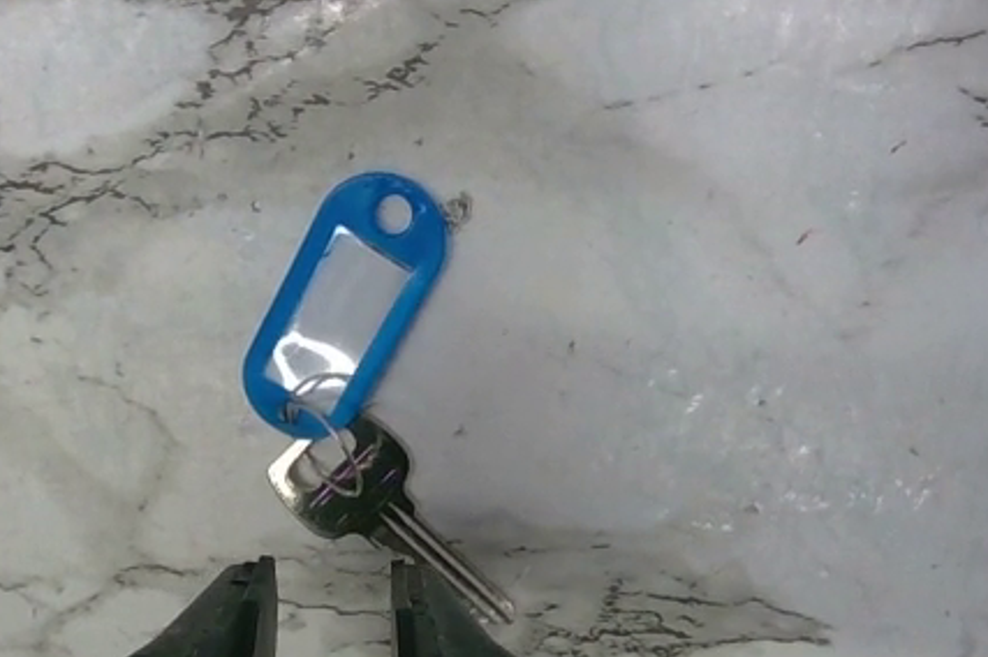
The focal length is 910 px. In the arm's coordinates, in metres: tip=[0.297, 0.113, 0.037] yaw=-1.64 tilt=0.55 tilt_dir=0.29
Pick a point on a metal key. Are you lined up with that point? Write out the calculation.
Metal key: pixel (362, 496)
Going straight down, the gripper lands at: (361, 527)
Error right in the image ≈ 0.001 m
Error up in the image ≈ 0.006 m
Image right, in the arm's axes = (cos(yaw), sin(yaw)) = (cos(-1.64), sin(-1.64)) = (-0.069, -0.998)
Image up, in the arm's axes = (-sin(yaw), cos(yaw)) = (0.998, -0.069)
Move = error right × image right + error up × image up = 0.001 × (-0.069, -0.998) + 0.006 × (0.998, -0.069) = (0.006, -0.001) m
Goal = tip + move = (0.297, 0.113) + (0.006, -0.001) = (0.303, 0.112) m
Length of the move = √(0.006² + (-0.001)²) = 0.006 m
Lined up (within 0.02 m)? 0.006 < 0.02, so yes
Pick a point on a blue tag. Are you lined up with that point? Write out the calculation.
Blue tag: pixel (345, 239)
Going straight down, the gripper lands at: (361, 527)
Error right in the image ≈ -0.001 m
Error up in the image ≈ 0.052 m
Image right, in the arm's axes = (cos(yaw), sin(yaw)) = (cos(-1.64), sin(-1.64)) = (-0.069, -0.998)
Image up, in the arm's axes = (-sin(yaw), cos(yaw)) = (0.998, -0.069)
Move = error right × image right + error up × image up = -0.001 × (-0.069, -0.998) + 0.052 × (0.998, -0.069) = (0.052, -0.003) m
Goal = tip + move = (0.297, 0.113) + (0.052, -0.003) = (0.349, 0.110) m
Length of the move = √(0.052² + (-0.003)²) = 0.052 m
Lined up (within 0.02 m)? 0.052 ≥ 0.02, so no
